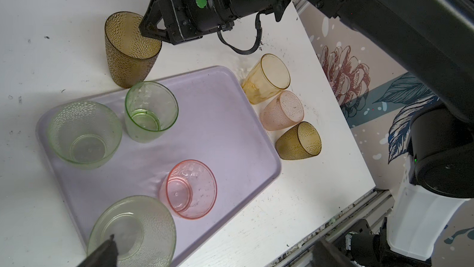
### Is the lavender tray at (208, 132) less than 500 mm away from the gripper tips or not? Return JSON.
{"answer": true}

